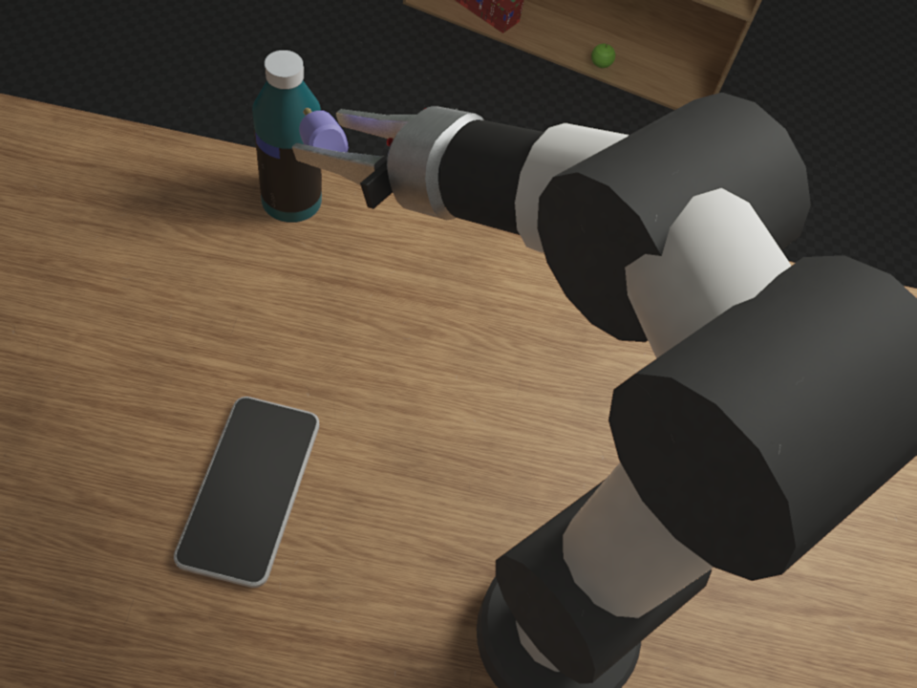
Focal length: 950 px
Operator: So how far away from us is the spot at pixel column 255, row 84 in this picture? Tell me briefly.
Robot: Close to 222.4 cm.
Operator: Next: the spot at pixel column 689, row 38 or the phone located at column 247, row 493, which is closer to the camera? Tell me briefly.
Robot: I'd say the phone located at column 247, row 493.
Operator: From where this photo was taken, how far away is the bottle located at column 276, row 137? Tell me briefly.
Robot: The camera is 79.1 cm from the bottle located at column 276, row 137.
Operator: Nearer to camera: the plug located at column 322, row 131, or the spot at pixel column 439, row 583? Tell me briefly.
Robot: Should be the plug located at column 322, row 131.
